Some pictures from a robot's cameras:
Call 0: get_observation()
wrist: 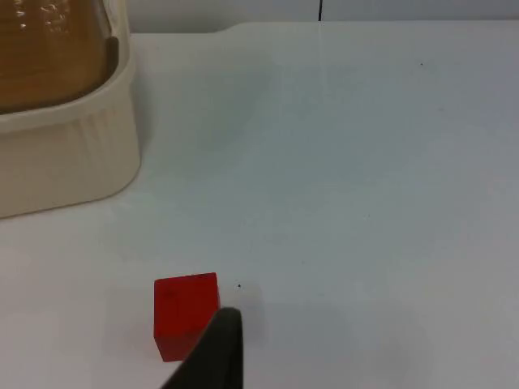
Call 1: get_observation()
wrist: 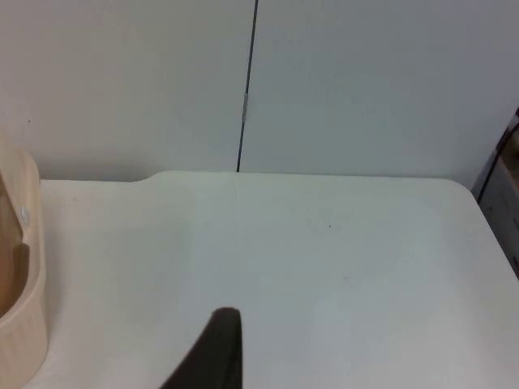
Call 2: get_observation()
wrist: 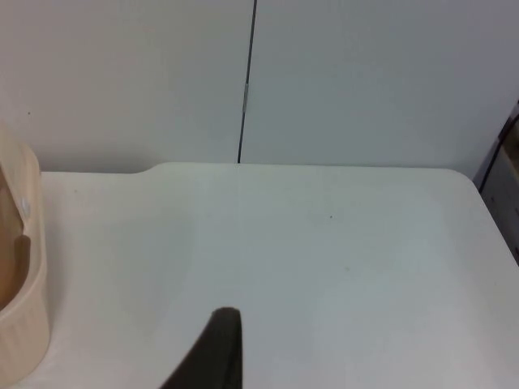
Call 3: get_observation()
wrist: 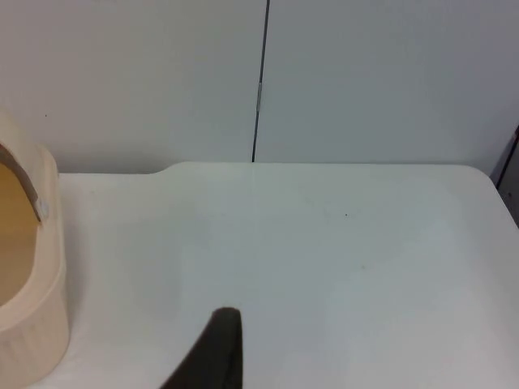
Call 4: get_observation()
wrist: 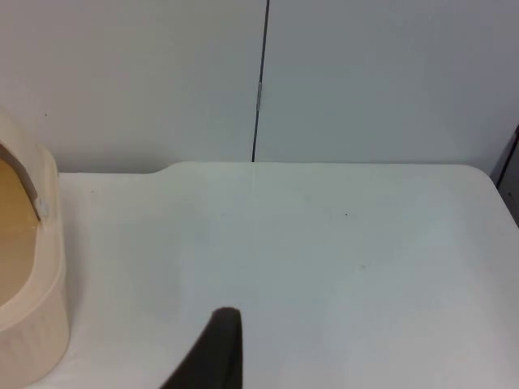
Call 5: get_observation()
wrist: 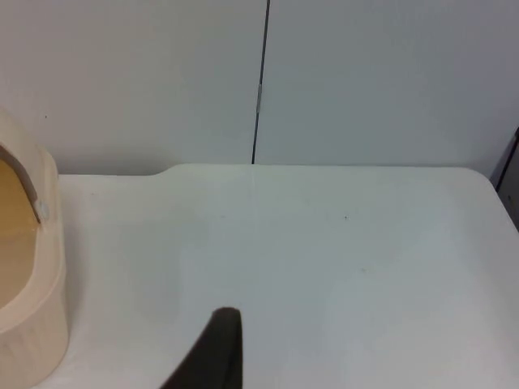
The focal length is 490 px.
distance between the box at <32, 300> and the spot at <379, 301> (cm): 39.4
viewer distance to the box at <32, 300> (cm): 42.6
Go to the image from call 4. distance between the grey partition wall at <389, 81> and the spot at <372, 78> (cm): 2.5
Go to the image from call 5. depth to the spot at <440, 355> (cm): 57.0
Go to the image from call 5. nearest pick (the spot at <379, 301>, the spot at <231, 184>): spot at <379, 301>
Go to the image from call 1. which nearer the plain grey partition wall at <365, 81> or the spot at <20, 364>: spot at <20, 364>
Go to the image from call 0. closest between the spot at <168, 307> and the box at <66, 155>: spot at <168, 307>
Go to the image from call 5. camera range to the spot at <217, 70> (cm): 64.9
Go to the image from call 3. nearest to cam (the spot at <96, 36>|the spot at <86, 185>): spot at <96, 36>
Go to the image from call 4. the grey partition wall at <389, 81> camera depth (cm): 68.3
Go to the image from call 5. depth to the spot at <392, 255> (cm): 67.3
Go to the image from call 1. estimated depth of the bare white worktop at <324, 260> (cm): 67.4
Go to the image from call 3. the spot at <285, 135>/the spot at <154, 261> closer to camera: spot at <154, 261>
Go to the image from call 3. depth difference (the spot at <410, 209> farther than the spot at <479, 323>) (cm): 13.6
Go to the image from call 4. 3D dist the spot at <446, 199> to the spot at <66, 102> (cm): 57.1
